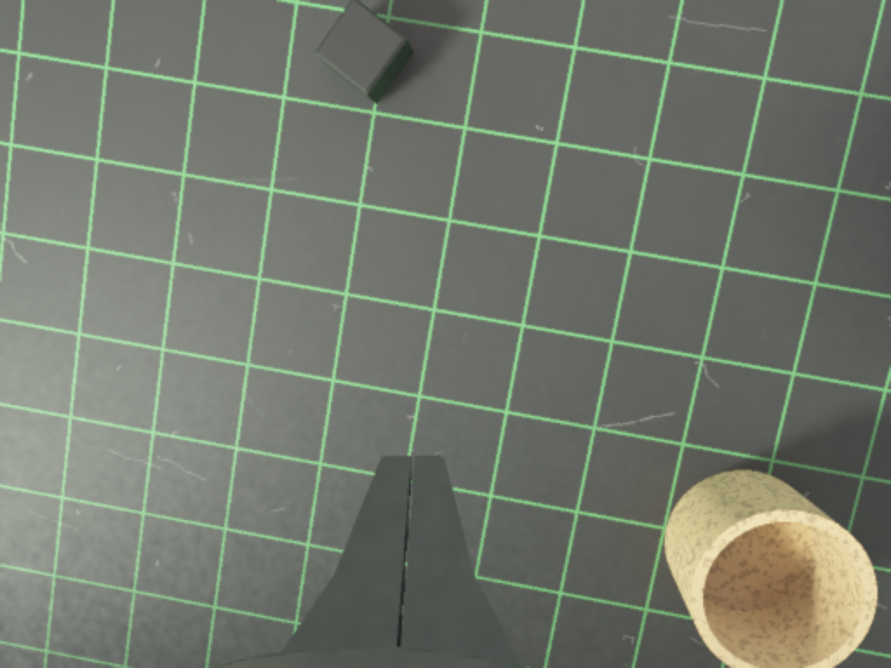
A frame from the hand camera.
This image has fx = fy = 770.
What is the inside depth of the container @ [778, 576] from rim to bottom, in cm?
3.6 centimeters.
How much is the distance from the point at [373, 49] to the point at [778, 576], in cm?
22.7 centimeters.
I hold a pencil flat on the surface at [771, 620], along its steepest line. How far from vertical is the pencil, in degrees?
1°.
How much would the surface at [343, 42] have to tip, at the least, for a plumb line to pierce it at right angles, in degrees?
0°.
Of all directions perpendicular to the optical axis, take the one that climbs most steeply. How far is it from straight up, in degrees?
81°.
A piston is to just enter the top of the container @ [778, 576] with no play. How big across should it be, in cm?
4.8 centimeters.
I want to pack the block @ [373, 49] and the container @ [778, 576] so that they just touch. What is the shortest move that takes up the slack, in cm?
17.5 centimeters.
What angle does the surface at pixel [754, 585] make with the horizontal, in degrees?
0°.
